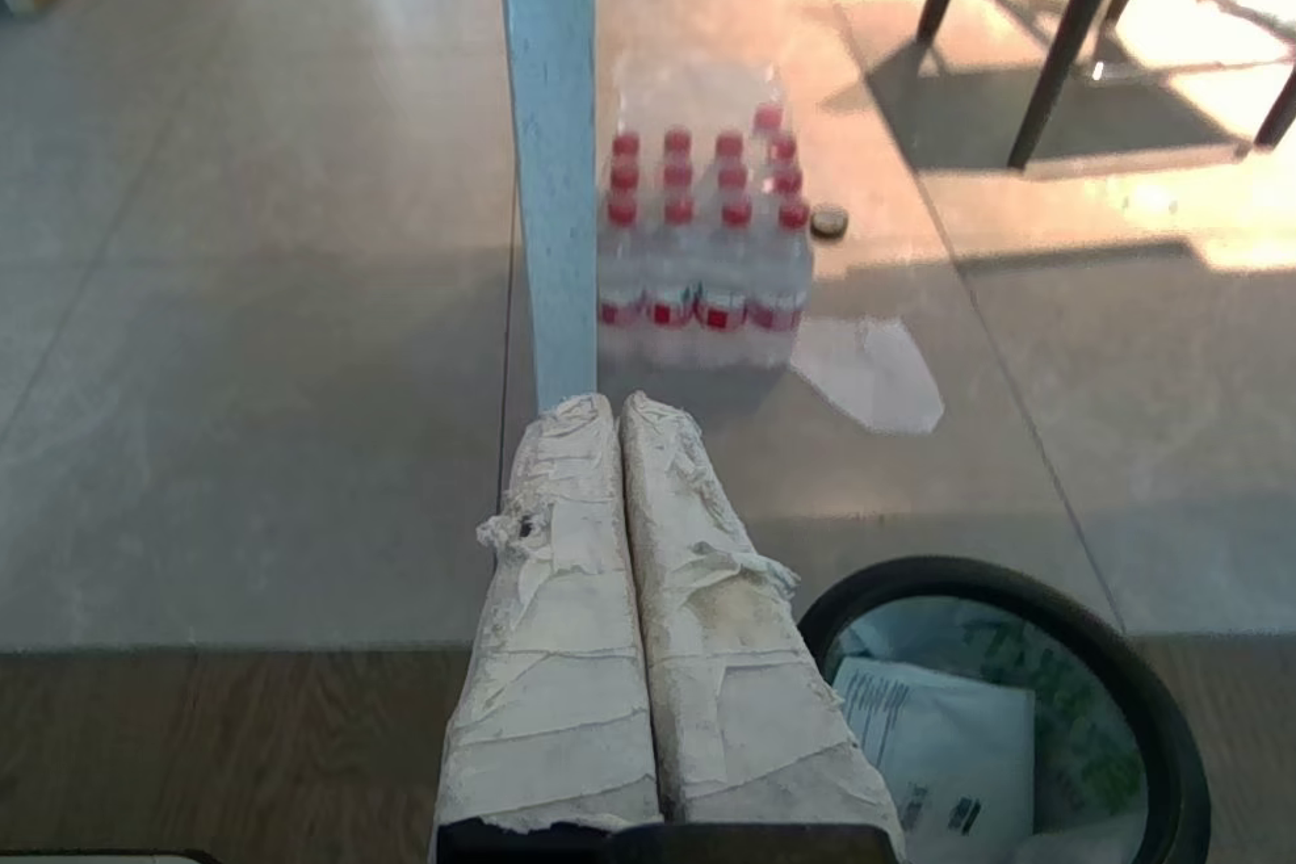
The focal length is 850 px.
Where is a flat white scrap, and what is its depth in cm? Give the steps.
Pixel: (873, 378)
Opposite edges: (797, 375), (931, 375)
Size in pixels = 931 − 797 = 134 px
True size ≈ 16.8 cm
Distance = focal length × true size ÷ size in pixels = 850 × 16.8 ÷ 134 = 106.6 cm
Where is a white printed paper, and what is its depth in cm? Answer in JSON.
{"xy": [932, 771], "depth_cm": 55.6}
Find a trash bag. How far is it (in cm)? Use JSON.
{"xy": [1077, 758], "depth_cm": 53.2}
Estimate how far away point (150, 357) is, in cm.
110.9
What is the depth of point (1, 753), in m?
0.788
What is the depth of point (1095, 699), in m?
0.508
